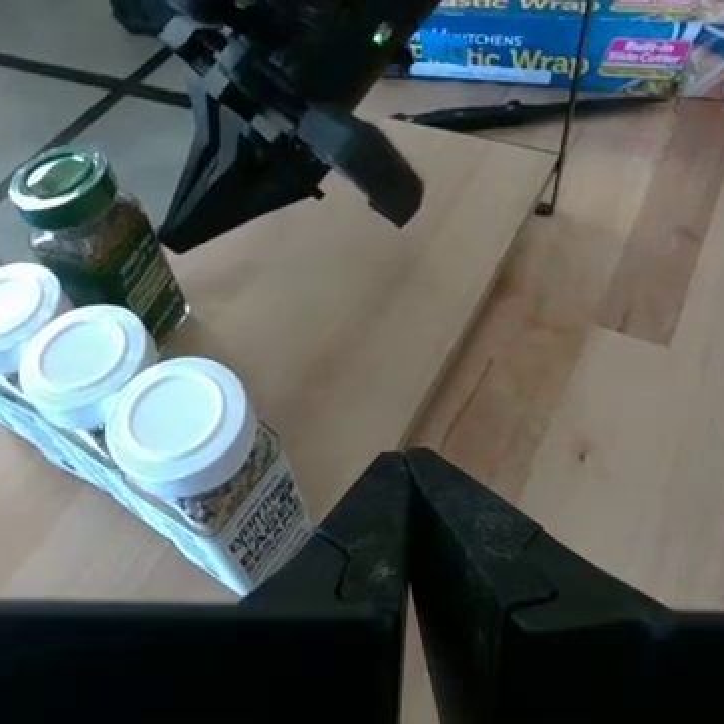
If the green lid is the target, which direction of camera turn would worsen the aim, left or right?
Right.

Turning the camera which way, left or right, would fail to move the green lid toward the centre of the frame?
Right.

